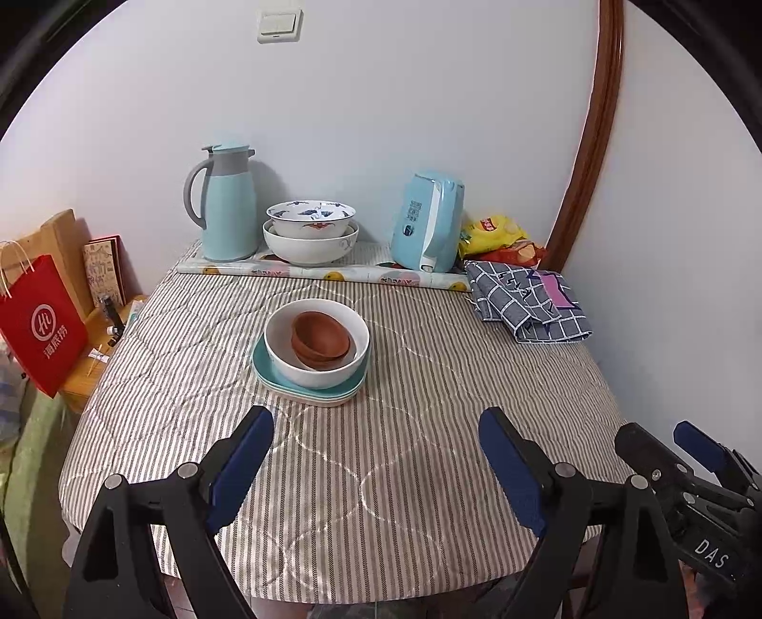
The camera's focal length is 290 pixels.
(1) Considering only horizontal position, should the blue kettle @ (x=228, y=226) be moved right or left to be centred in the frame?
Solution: right
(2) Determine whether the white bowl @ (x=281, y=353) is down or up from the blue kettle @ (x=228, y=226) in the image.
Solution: down
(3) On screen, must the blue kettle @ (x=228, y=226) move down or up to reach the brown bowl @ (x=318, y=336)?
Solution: down
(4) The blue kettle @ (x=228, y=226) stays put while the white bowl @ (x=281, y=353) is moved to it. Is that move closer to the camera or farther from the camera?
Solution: farther
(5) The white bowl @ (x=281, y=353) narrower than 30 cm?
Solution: yes
